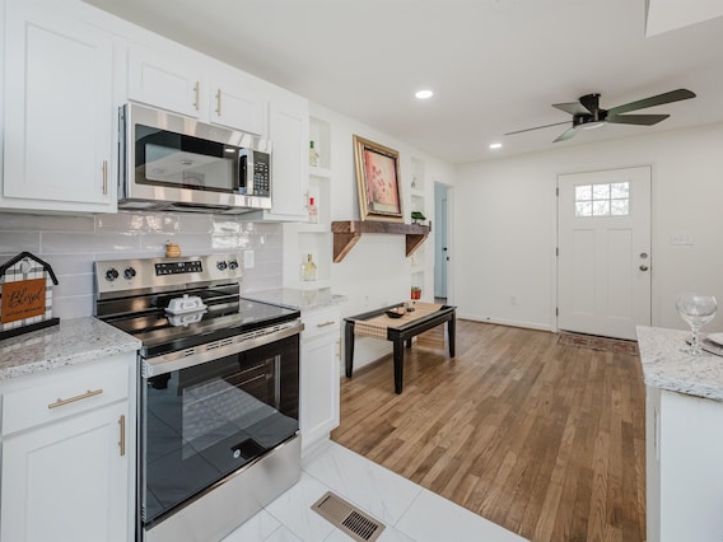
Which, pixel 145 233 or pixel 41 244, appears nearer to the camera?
pixel 41 244

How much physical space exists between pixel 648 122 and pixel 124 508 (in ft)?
13.6

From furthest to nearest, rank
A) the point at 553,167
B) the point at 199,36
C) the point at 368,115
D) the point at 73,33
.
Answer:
1. the point at 553,167
2. the point at 368,115
3. the point at 199,36
4. the point at 73,33

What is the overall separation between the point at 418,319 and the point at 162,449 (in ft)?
7.89

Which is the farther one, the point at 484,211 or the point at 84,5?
the point at 484,211

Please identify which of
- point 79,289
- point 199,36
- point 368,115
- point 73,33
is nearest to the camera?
point 73,33

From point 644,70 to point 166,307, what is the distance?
3.51 meters

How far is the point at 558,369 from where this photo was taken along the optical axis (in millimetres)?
3630

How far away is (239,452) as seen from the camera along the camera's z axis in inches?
63.8

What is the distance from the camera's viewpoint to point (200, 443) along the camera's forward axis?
4.81 ft

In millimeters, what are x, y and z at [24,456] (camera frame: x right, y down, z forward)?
(-1037, 570, 1063)

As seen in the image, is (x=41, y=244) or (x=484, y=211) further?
(x=484, y=211)

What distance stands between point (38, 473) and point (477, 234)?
5.38m

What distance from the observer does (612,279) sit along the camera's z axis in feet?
14.9

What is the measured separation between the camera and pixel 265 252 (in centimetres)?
257

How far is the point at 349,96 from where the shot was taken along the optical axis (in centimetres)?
291

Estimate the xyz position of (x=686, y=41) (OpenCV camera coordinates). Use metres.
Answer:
(1.94, -1.38, 2.22)

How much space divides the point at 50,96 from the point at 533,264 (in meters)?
5.23

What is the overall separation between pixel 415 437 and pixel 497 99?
2.73 metres

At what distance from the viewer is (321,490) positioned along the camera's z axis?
73.2 inches

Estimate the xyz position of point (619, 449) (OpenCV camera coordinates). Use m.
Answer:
(1.58, 1.10, 2.26)

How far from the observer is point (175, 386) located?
1354 millimetres

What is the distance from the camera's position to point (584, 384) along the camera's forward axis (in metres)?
3.26
